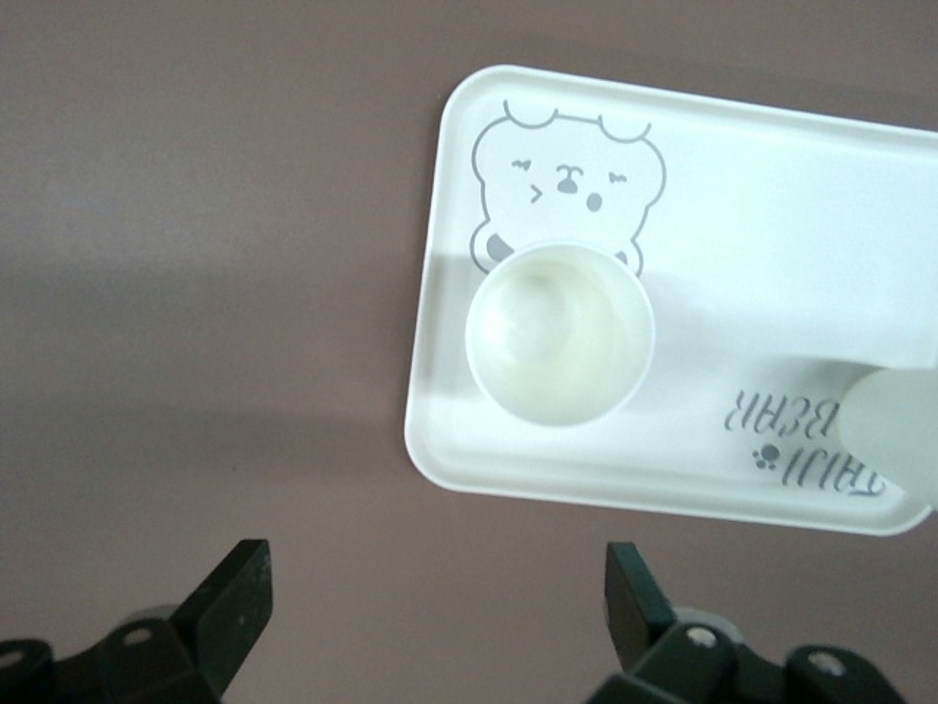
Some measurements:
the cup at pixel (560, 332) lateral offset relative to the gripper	right: 2 in
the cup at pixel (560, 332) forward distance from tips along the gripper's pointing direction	6 in
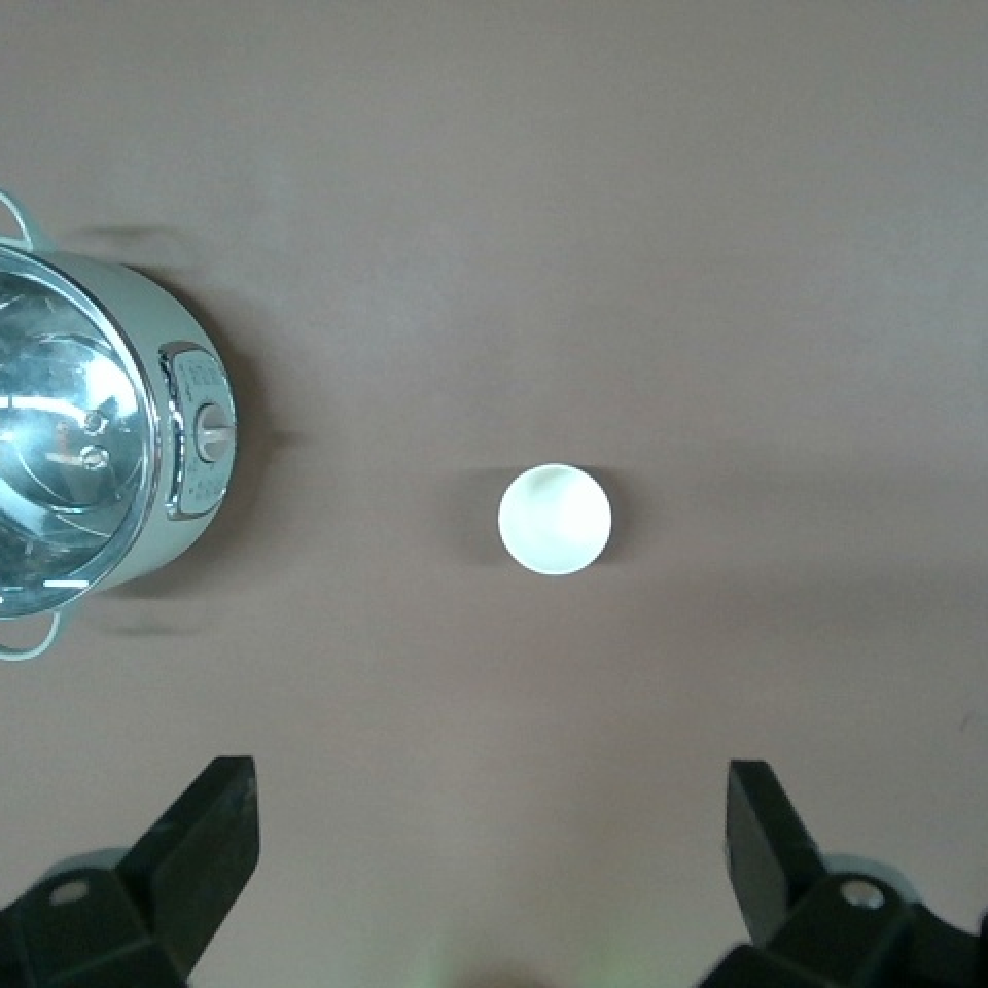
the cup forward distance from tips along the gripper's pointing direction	15 in
